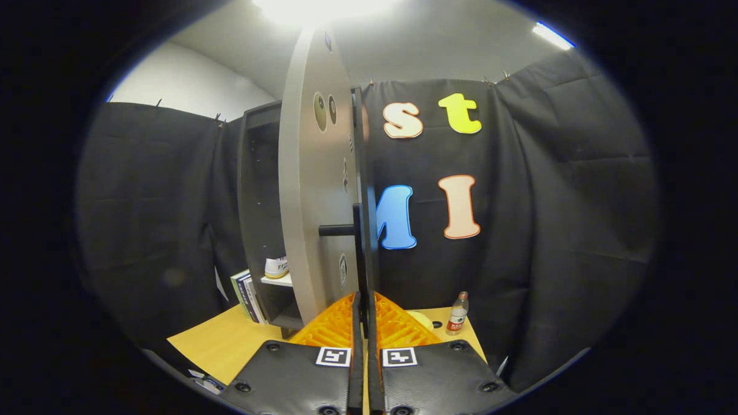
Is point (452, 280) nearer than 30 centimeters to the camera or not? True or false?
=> False.
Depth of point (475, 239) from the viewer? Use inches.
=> 22.2 inches.
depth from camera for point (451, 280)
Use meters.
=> 0.574 meters.
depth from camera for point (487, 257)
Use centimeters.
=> 55.7 centimeters.
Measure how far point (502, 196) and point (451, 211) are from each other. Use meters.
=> 0.192 meters.
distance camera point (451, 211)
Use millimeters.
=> 577 millimeters.
